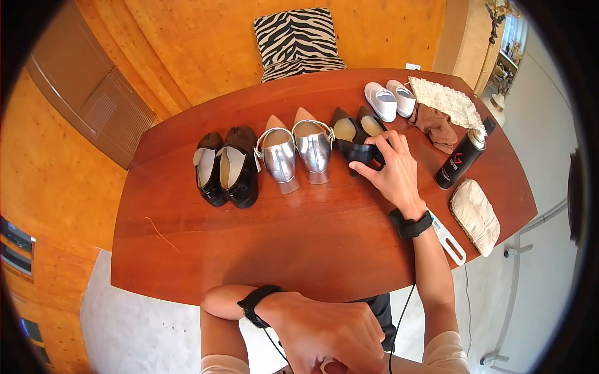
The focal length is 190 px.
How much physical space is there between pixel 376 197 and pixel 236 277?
14.11 inches

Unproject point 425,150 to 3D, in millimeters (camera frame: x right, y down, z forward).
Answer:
(376, -127, 421)

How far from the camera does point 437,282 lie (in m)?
0.236

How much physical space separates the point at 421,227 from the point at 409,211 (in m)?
0.037

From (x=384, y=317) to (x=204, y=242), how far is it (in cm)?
53.1

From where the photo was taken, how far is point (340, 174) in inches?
17.47

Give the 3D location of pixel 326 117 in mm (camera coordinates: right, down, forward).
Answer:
(106, -224, 505)

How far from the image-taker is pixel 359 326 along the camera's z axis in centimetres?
11.4

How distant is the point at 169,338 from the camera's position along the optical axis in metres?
1.028

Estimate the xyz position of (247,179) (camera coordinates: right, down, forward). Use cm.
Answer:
(-9.4, -3.9, 42.9)

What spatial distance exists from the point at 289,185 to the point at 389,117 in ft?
1.128

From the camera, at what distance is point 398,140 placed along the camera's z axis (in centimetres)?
29.0

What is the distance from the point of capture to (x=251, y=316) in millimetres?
195

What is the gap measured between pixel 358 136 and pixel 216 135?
411mm

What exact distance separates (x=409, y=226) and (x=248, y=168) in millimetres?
362

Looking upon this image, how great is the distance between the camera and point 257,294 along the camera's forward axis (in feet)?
0.702

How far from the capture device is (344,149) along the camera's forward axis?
0.372 m

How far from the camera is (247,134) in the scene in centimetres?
51.0
